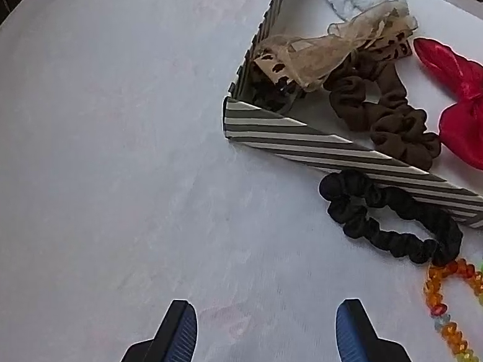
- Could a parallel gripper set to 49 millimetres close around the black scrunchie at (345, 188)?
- Yes
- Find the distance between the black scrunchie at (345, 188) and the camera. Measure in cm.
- Maybe 18.5 centimetres.
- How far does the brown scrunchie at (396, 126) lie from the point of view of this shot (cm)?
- I'd say 19.7 centimetres.
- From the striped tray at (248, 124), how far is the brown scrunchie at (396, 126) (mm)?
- About 81 millimetres, straight-line.
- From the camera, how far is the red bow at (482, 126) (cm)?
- The red bow at (482, 126) sits about 21.1 centimetres away.
